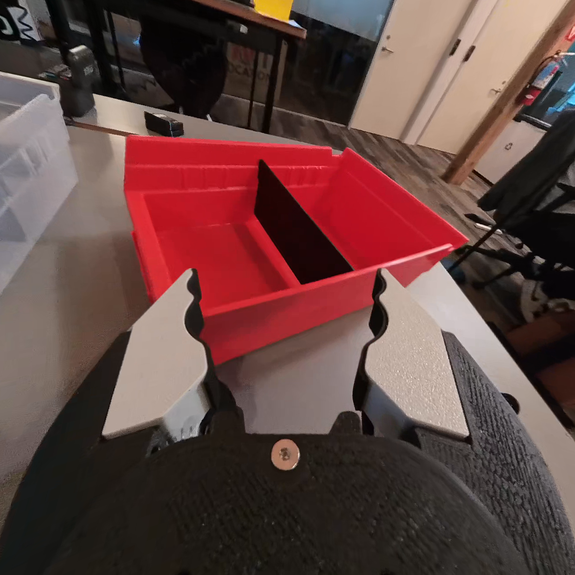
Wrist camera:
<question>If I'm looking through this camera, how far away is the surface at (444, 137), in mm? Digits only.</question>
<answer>3953</answer>
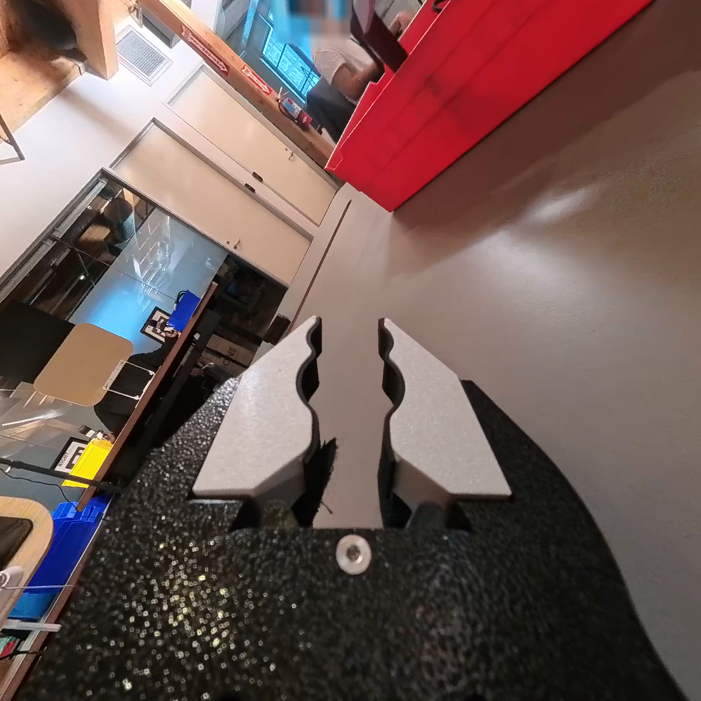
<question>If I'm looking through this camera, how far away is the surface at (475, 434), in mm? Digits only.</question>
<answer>76</answer>
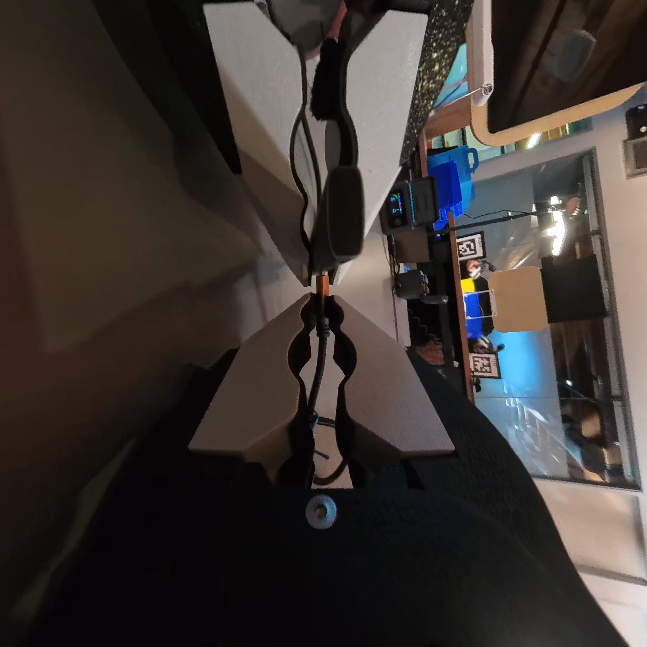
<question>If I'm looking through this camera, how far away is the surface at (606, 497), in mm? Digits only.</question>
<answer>2979</answer>
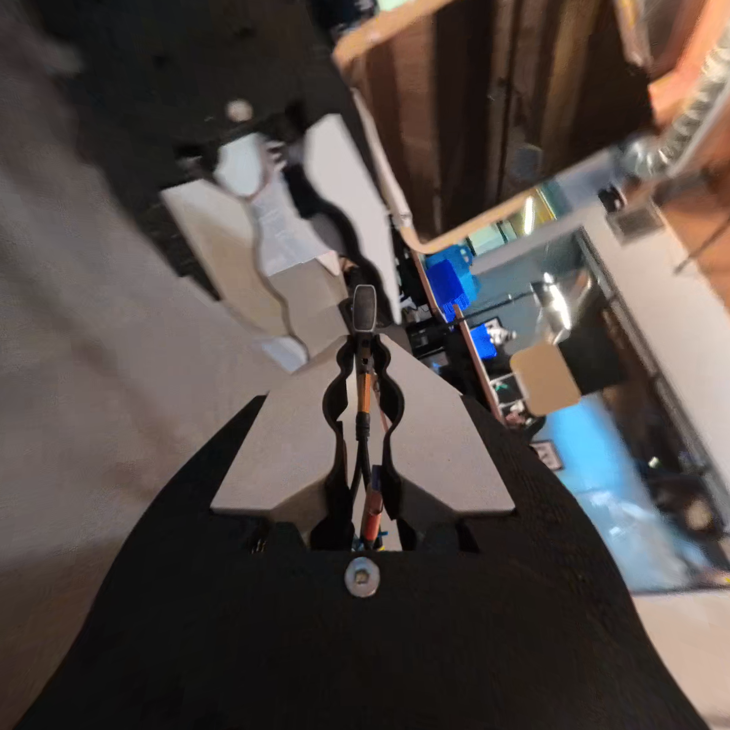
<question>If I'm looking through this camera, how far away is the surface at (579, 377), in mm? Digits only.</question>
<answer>1464</answer>
